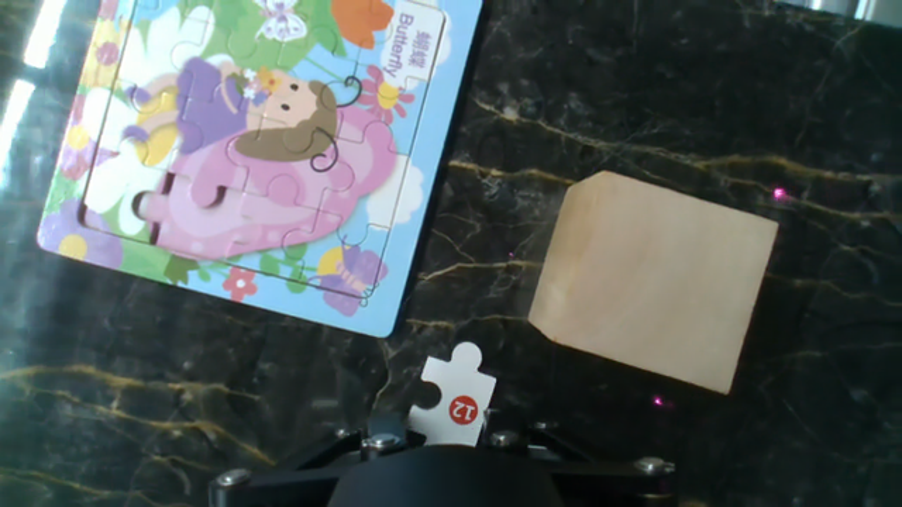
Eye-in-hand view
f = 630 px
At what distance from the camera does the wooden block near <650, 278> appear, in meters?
0.205
